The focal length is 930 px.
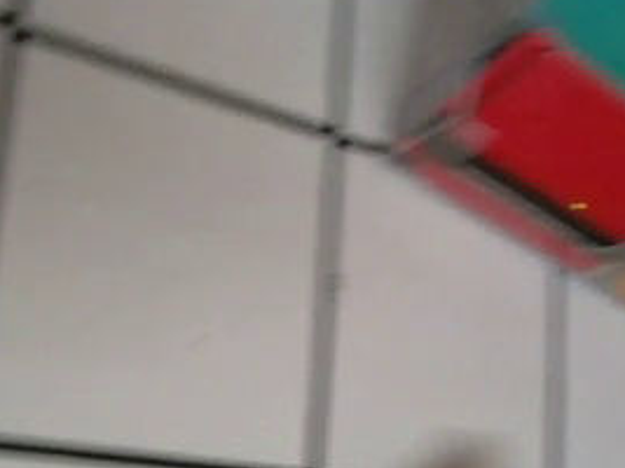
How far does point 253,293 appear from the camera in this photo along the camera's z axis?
0.823 ft

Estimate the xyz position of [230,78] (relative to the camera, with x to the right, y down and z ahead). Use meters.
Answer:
(-0.023, -0.043, 0.260)

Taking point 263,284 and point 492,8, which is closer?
point 263,284

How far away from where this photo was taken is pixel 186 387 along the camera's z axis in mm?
232

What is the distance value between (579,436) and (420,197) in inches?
4.02

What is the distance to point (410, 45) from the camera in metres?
0.306

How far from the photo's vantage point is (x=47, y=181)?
22.0 cm

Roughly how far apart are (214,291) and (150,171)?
3.5 cm

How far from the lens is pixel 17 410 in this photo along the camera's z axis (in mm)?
204

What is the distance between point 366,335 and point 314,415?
0.030 meters

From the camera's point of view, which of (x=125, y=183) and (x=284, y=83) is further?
(x=284, y=83)

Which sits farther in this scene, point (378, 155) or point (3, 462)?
point (378, 155)

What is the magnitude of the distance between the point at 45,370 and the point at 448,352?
0.432 feet

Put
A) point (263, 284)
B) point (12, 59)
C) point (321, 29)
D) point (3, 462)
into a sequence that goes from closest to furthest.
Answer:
point (3, 462), point (12, 59), point (263, 284), point (321, 29)

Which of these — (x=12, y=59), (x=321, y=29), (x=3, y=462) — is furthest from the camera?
(x=321, y=29)

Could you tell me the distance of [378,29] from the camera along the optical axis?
0.298m

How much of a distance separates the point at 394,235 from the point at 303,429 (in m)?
0.069

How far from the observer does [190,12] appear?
256 mm

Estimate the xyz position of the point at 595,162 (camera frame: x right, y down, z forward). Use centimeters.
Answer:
(8.6, -2.1, 29.6)

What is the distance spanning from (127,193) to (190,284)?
29 mm

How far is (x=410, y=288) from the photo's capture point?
0.286 m

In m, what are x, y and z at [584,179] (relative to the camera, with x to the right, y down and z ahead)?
(0.084, -0.016, 0.300)

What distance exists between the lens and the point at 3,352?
20.5cm
